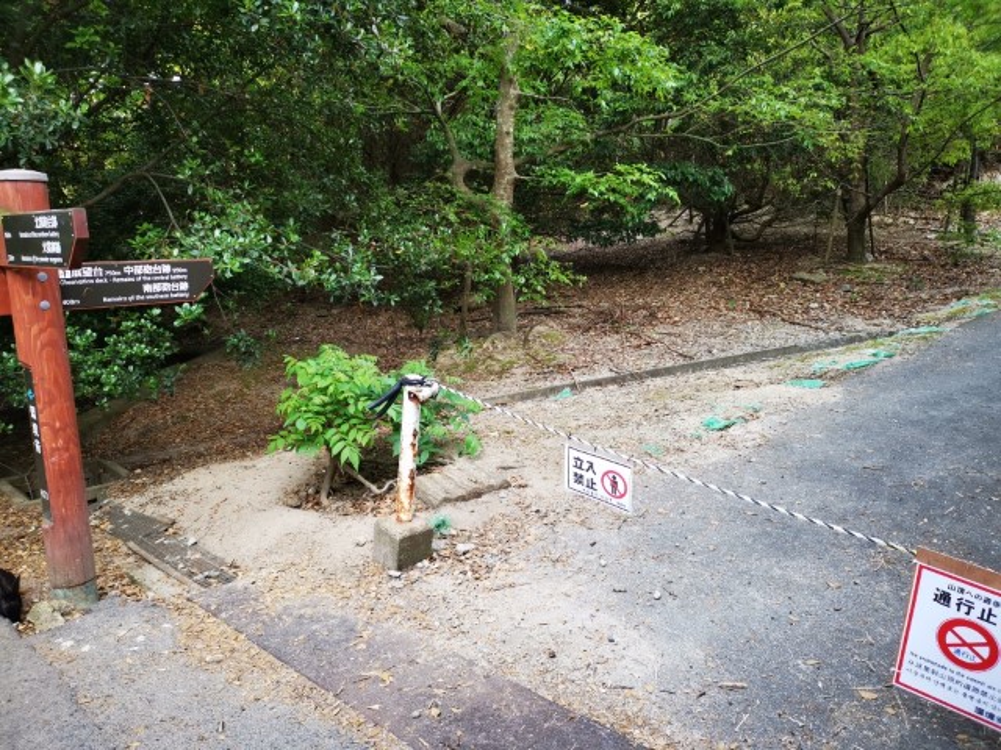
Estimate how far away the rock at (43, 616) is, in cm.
431.8
